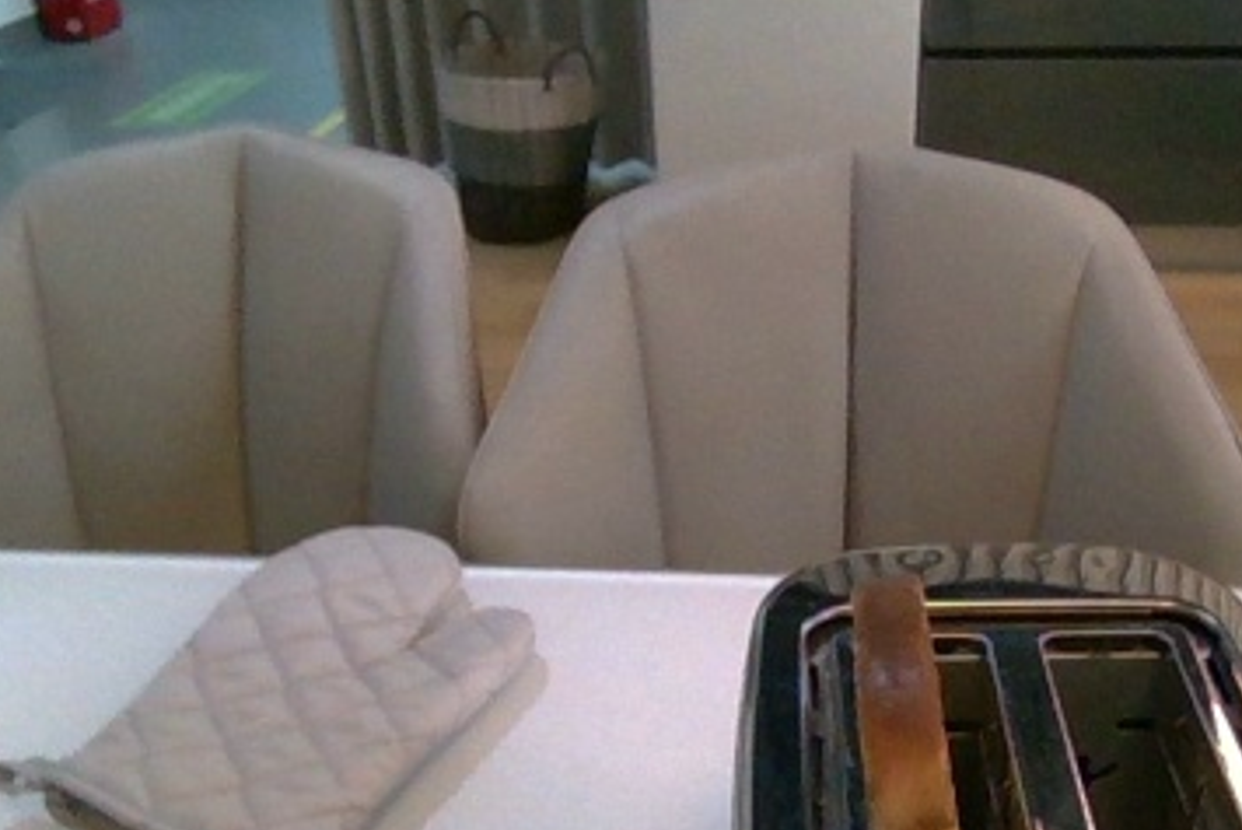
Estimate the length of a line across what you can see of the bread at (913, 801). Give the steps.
Physical size ~ 1.8 cm
Endpoints: (870, 806), (954, 797)
Size in pixels = sqrt((954 - 870)**2 + (806 - 797)**2) = 84 px
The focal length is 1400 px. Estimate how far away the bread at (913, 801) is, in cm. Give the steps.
Depth = focal length * physical size / size in pixels = 1400 * 1.8 / 84 = 30.0 cm
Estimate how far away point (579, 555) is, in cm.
88.1
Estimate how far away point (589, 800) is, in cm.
63.6
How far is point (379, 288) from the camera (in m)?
0.942
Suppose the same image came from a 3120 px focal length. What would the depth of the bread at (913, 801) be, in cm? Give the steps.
Depth = focal length * physical size / size in pixels = 3120 * 1.8 / 84 = 66.9 cm
